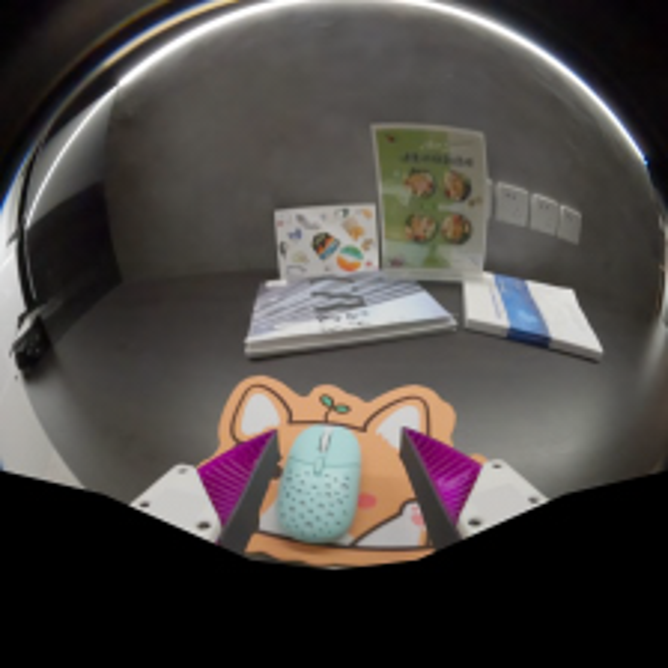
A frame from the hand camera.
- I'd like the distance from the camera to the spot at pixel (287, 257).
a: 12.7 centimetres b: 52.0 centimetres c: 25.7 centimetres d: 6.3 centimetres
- b
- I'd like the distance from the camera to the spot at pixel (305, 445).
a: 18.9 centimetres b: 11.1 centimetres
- a
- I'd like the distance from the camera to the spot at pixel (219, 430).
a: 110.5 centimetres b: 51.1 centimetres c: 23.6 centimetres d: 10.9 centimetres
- c
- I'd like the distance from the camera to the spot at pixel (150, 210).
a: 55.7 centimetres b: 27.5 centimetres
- a
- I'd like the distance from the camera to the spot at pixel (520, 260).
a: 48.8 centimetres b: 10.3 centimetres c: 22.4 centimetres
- a
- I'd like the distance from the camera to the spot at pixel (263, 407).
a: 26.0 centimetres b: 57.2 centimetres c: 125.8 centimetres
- a
